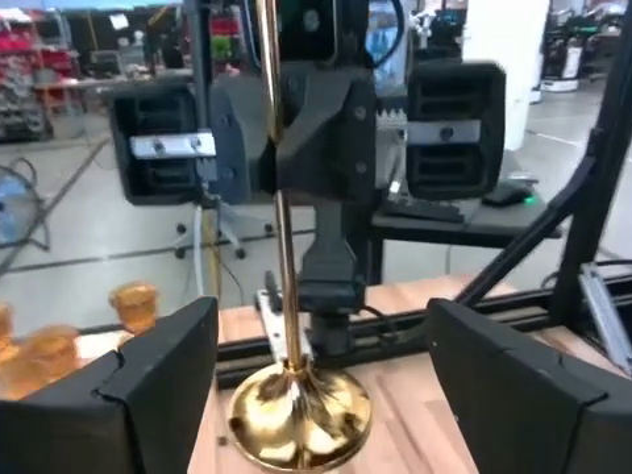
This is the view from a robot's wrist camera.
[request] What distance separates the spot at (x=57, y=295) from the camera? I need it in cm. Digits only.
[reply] 221.1
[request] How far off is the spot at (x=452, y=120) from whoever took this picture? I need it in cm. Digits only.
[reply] 20.3
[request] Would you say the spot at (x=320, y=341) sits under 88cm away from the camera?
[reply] Yes
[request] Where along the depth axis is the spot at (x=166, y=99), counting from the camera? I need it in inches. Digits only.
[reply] 8.1
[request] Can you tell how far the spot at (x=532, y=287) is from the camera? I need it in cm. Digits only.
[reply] 70.0
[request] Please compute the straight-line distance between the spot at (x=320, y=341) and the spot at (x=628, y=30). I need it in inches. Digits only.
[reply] 19.3
